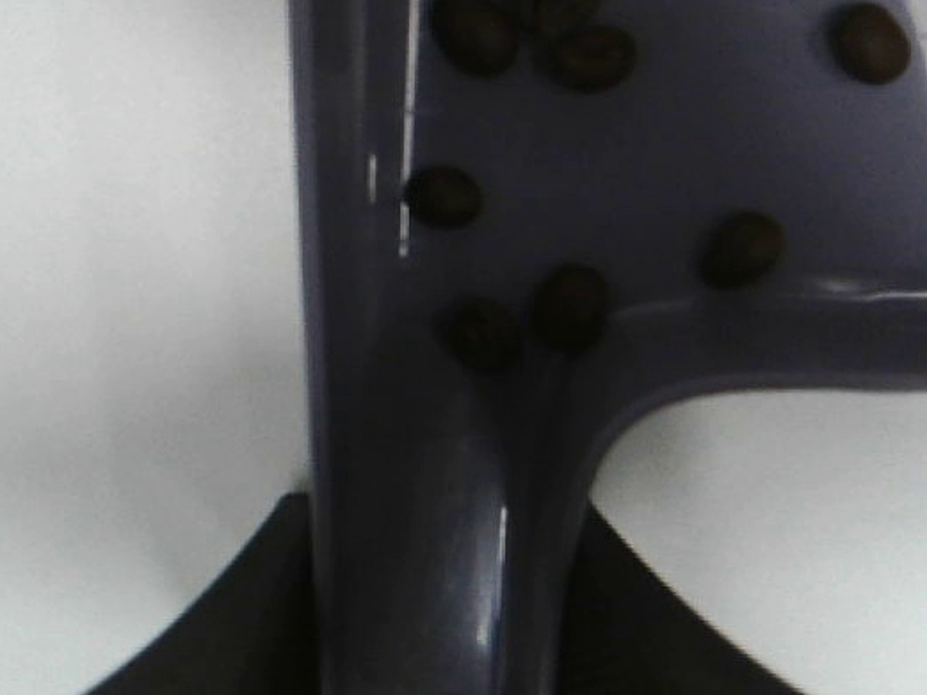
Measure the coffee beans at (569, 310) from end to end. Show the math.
True size ≈ 1.2 cm
Edges: (559, 351), (581, 265)
Size in pixels = √((581 − 559)² + (351 − 265)²) = 89 px
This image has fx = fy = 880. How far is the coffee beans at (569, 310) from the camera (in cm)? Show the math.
Distance from the camera = focal length × true size ÷ size in pixels = 880 × 1.2 ÷ 89 = 11.9 cm
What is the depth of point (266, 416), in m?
0.120
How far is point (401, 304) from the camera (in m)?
0.115
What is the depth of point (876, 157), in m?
0.112
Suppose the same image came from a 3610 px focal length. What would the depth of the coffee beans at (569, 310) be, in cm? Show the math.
Distance from the camera = focal length × true size ÷ size in pixels = 3610 × 1.2 ÷ 89 = 48.7 cm
